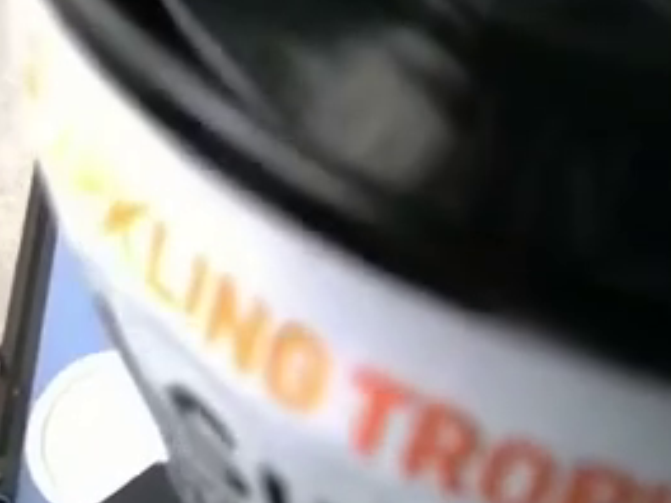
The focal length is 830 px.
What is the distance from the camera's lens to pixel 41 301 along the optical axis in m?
0.419

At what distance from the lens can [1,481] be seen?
1.244 feet

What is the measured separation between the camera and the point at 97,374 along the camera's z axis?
0.276 metres

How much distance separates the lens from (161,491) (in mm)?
83

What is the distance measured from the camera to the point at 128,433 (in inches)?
10.47
